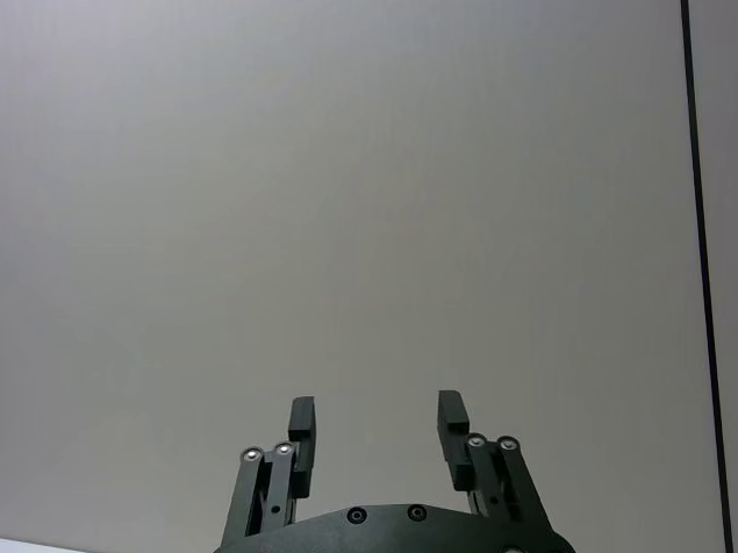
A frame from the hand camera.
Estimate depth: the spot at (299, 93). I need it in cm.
38.4 centimetres.
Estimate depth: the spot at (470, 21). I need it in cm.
33.5 centimetres.
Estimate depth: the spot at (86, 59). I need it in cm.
44.1 centimetres.
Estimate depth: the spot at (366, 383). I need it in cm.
38.1 centimetres.
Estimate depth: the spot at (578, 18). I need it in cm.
31.1 centimetres.
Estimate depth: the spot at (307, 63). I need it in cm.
38.0 centimetres.
